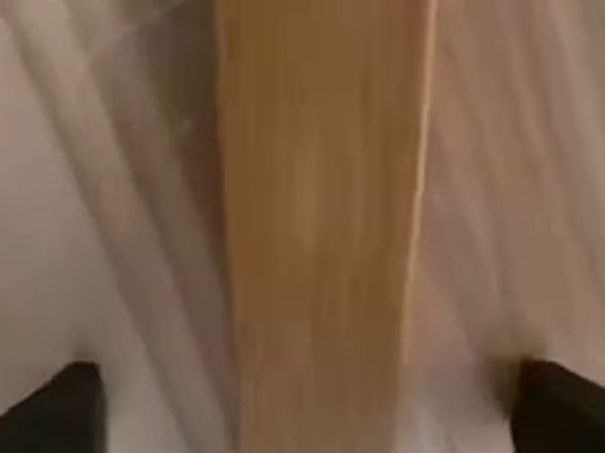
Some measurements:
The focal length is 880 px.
<question>Distance of point 14,171 from camera < 4cm?</question>
<answer>no</answer>
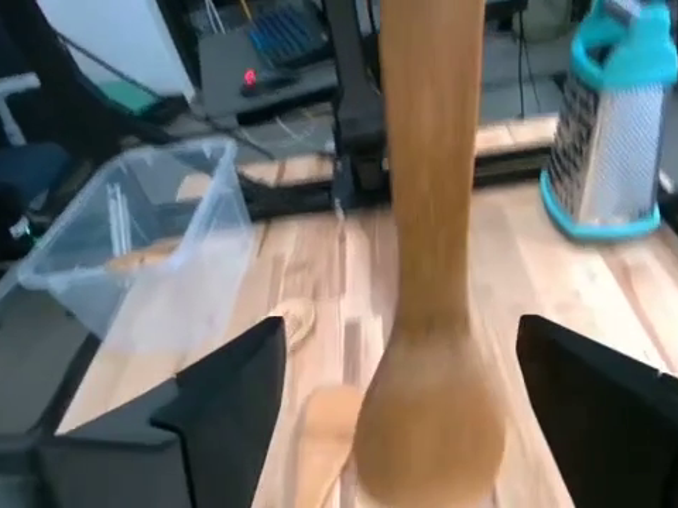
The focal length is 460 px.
<question>Distance of point 139,68 from camera < 500cm?</question>
<answer>yes</answer>
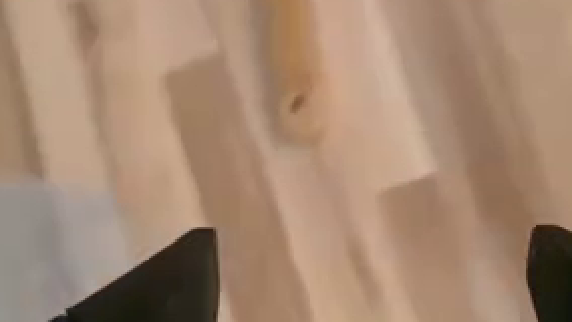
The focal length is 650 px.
<question>Distance of point 307,238 from camera < 22cm?</question>
<answer>no</answer>
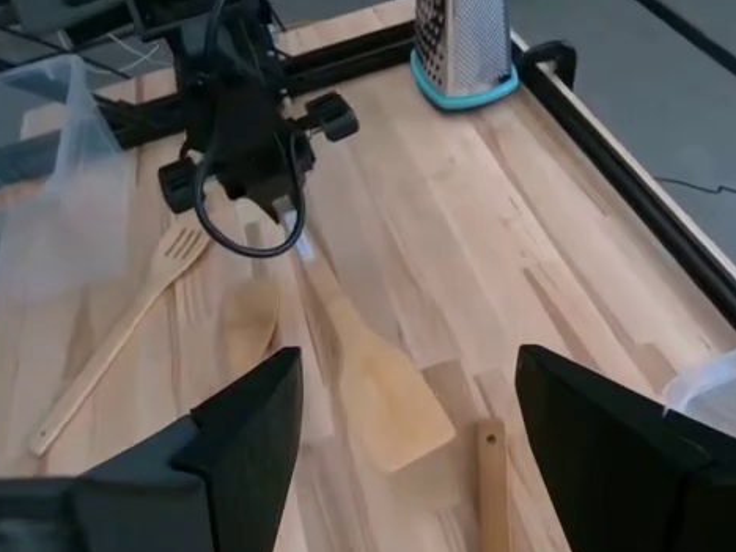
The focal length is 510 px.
<question>Distance of point 236,239 from camera < 25cm?</question>
<answer>no</answer>
